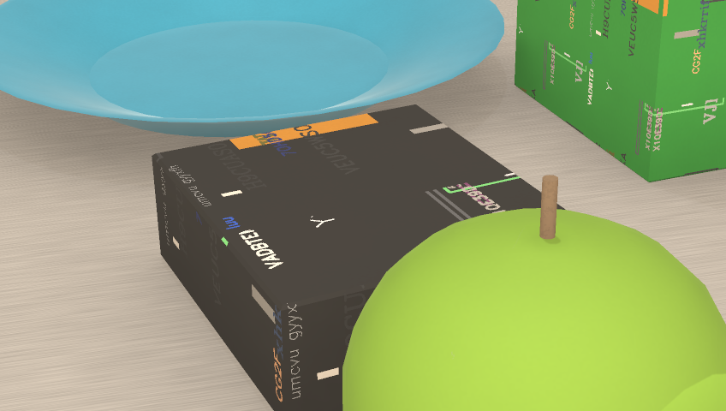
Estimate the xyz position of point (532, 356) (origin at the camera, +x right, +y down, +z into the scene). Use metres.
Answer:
(0.025, 0.022, 0.193)

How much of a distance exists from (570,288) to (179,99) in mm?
254

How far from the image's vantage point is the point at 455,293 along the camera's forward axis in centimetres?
20.3

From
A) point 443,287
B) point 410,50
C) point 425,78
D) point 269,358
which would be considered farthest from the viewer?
point 410,50

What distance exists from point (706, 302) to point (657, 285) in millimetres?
12

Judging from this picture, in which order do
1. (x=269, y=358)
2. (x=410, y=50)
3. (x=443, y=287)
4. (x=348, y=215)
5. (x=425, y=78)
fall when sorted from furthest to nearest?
(x=410, y=50) → (x=425, y=78) → (x=348, y=215) → (x=269, y=358) → (x=443, y=287)

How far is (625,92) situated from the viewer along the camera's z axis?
0.38 metres

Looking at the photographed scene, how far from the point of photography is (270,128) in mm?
405

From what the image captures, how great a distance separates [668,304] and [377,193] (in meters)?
0.11

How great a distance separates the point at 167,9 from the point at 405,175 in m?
0.22

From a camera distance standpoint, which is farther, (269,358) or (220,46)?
(220,46)

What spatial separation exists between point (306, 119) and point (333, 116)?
0.036 feet

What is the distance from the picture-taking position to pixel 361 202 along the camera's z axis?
0.982 ft

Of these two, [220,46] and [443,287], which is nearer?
[443,287]

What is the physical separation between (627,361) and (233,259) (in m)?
0.11

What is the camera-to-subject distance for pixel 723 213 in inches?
14.08

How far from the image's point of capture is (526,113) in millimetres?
426

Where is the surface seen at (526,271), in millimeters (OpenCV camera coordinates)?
(25, 10, 203)

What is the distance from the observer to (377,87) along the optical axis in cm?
43.4

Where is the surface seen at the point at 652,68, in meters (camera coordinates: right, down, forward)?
(0.080, -0.038, 0.363)

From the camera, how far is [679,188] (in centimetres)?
37.2

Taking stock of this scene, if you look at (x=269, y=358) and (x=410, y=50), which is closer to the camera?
(x=269, y=358)

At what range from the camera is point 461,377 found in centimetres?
19.5
